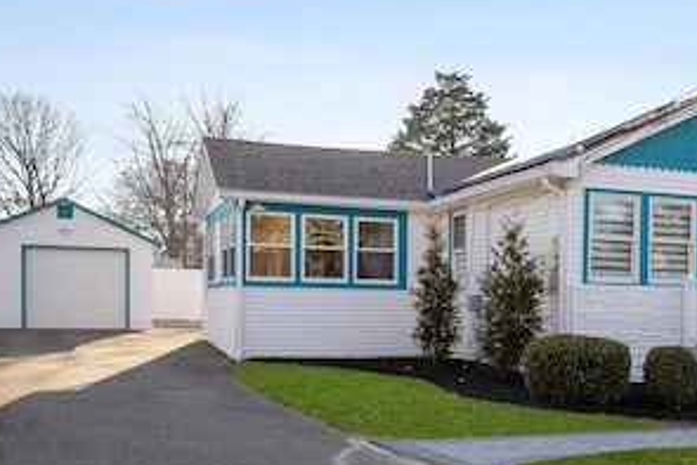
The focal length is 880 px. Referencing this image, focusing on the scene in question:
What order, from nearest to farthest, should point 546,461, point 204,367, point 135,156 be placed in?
point 546,461, point 204,367, point 135,156

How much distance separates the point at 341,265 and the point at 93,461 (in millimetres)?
9885

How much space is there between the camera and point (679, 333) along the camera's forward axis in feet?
43.3

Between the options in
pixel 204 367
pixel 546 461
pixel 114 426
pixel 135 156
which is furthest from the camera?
pixel 135 156

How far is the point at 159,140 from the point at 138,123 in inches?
46.7

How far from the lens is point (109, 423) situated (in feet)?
32.0

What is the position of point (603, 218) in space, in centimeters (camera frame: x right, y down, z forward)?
(393, -22, 1310)

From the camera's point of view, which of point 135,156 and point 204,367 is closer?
point 204,367

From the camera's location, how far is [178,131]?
141ft

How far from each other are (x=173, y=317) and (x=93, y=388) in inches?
722

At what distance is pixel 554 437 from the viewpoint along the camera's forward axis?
857 centimetres

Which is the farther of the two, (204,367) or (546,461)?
(204,367)

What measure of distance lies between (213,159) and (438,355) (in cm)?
649

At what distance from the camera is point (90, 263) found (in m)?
25.5

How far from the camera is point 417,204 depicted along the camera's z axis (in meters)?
17.5

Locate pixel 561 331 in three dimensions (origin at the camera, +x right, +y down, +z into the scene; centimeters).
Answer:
(323, 151, 1296)

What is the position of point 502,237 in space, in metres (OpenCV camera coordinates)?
(2.69, 0.08, 15.07)

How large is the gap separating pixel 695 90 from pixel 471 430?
467 inches

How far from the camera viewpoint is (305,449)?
321 inches

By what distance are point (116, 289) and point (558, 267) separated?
51.5 ft

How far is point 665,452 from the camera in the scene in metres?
7.59

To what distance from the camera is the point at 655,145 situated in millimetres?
13227
